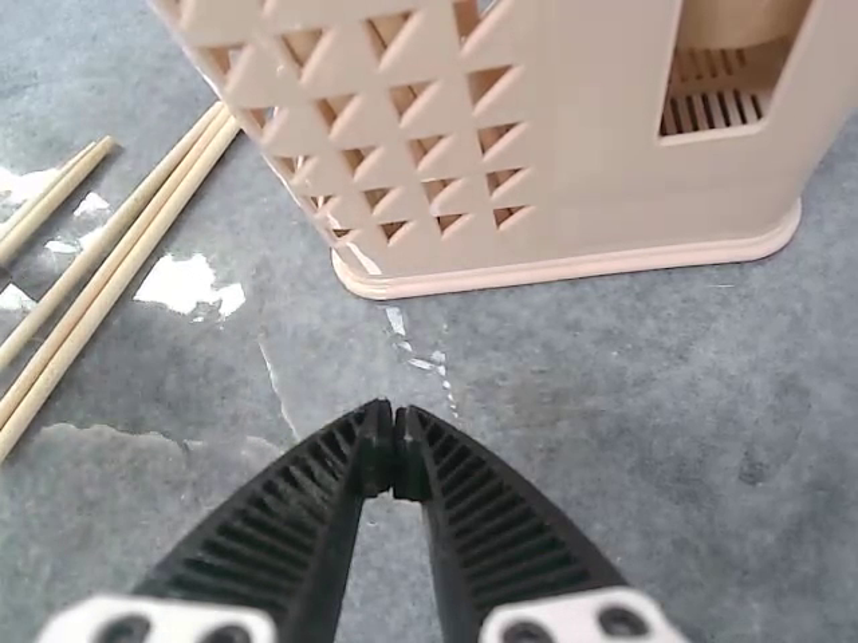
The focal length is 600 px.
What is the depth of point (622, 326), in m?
0.180
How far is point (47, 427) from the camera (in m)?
0.204
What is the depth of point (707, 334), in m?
0.174
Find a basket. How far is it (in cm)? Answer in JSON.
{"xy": [536, 149], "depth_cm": 13.6}
